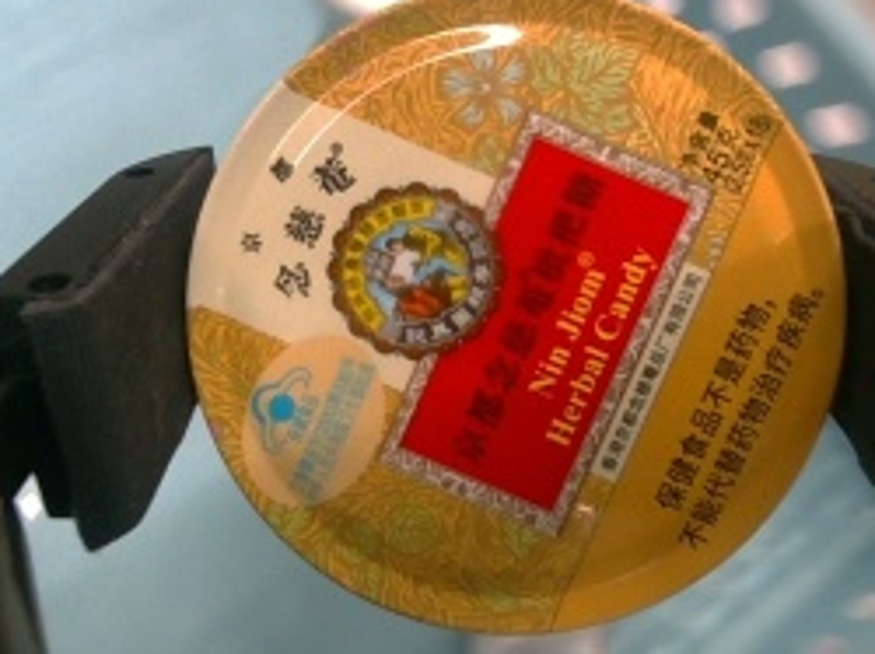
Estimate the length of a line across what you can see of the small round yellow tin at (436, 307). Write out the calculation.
True size ≈ 6.1 cm
Edges: (190, 307), (841, 307)
Size in the image = 841 - 190 = 651 px
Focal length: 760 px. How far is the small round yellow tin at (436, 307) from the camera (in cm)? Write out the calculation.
Depth = focal length · true size / size in the image = 760 · 6.1 / 651 = 7.1 cm
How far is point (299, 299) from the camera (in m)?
0.071
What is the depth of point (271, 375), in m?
0.072
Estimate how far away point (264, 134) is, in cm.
7.1
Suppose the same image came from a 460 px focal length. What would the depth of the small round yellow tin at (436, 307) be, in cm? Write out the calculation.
Depth = focal length · true size / size in the image = 460 · 6.1 / 651 = 4.3 cm
